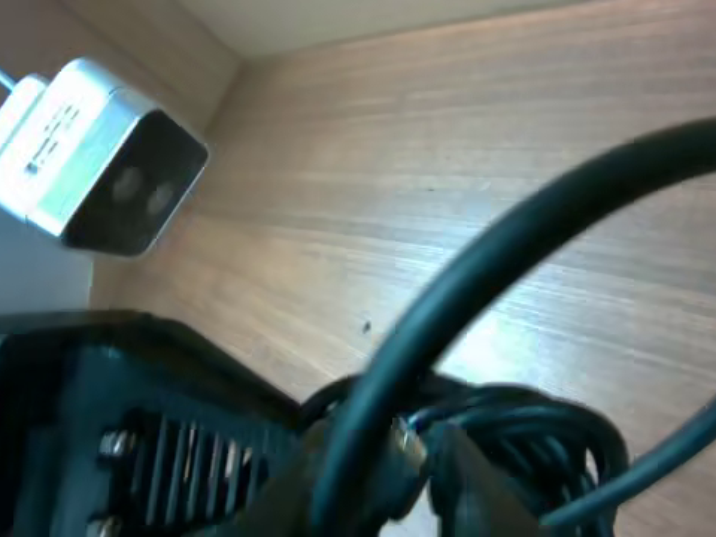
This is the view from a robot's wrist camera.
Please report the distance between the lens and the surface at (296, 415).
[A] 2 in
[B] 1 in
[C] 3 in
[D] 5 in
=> [D]
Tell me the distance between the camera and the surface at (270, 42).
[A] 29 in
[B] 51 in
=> [A]
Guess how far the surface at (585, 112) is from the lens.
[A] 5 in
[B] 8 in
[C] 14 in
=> [C]
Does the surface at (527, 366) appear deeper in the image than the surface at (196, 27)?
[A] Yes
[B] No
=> [B]
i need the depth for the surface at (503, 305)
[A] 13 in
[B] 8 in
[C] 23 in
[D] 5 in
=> [A]
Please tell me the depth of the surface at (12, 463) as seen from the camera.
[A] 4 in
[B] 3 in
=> [A]
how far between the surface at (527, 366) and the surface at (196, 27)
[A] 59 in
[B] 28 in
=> [B]
